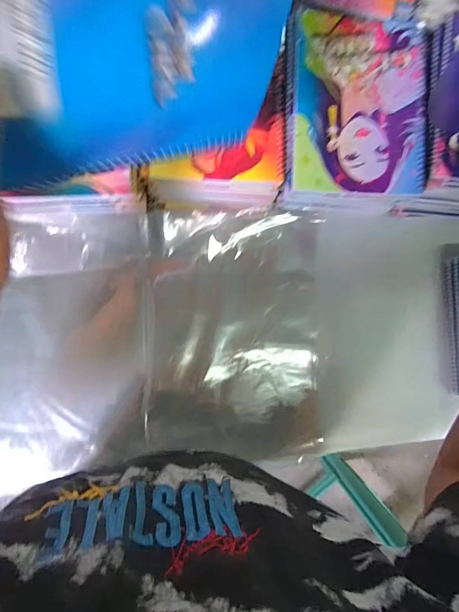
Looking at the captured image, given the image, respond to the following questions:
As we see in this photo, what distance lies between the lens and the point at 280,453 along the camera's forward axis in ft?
1.53

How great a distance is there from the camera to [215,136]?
0.25m

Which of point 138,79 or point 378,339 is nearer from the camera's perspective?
point 138,79

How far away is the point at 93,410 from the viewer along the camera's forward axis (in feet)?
1.43

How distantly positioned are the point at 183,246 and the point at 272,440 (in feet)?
0.96

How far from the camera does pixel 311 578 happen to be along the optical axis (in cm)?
19.2

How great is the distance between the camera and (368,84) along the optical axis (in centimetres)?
40.2

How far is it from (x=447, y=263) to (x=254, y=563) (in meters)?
0.49

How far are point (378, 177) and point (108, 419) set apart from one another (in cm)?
44.2

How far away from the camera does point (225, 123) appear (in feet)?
0.81

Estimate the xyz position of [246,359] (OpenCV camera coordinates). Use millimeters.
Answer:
(22, 76, 472)

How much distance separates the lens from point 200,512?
0.23m

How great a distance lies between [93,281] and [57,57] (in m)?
0.31

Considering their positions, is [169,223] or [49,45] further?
[169,223]

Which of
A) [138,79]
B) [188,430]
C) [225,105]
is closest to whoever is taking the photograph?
[138,79]

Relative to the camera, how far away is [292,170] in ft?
1.27

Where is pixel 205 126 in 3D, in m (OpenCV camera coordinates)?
(-0.018, -0.125, 0.241)

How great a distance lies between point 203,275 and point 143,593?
0.35 m

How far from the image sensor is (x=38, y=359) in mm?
423

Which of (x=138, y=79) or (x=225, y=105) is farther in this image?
(x=225, y=105)

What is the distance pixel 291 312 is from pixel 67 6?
0.40 meters

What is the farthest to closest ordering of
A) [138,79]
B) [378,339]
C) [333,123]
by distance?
[378,339]
[333,123]
[138,79]

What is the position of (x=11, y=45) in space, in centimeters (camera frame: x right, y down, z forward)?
(-9.7, -11.5, 14.8)
